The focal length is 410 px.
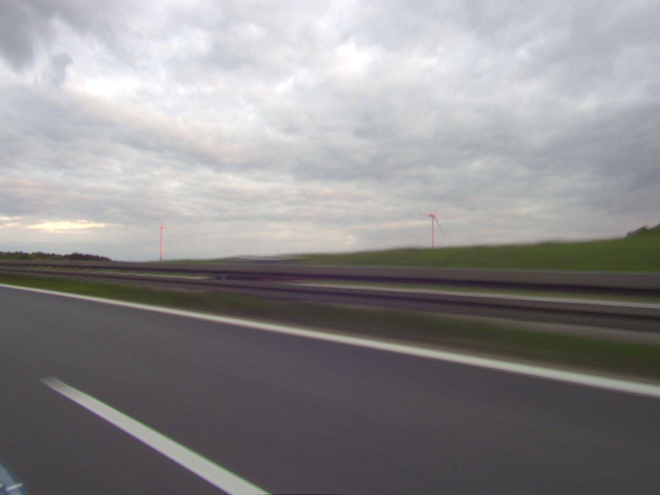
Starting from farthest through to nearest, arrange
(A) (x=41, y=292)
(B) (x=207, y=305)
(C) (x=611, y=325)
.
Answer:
1. (A) (x=41, y=292)
2. (B) (x=207, y=305)
3. (C) (x=611, y=325)

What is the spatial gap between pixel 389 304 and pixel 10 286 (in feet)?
65.3

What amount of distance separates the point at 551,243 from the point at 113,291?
2355cm

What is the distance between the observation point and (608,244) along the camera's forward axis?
22.6 meters

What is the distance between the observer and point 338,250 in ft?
120

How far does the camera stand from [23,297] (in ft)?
44.6

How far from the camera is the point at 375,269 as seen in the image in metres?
7.78

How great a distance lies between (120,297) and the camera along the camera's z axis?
509 inches

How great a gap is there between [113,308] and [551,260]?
68.8 feet

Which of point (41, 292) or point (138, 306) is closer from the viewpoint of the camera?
point (138, 306)

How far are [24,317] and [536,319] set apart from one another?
35.0ft

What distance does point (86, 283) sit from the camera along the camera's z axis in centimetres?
1620

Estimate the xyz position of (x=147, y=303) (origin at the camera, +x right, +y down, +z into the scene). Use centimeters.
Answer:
(-528, 158, 1165)

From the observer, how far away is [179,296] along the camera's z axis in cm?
1317

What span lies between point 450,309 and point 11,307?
38.5ft

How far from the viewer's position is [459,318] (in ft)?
26.0

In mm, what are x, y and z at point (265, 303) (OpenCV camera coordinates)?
(-1790, 1494, 11249)

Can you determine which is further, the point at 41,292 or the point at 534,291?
the point at 41,292

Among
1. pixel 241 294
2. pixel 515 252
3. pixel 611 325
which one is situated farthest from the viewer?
pixel 515 252

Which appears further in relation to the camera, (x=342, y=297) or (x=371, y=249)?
(x=371, y=249)

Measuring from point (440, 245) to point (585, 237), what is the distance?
29.6 feet

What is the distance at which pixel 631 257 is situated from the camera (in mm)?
20444

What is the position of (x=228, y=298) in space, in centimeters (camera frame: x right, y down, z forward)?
(-297, 144, 1184)
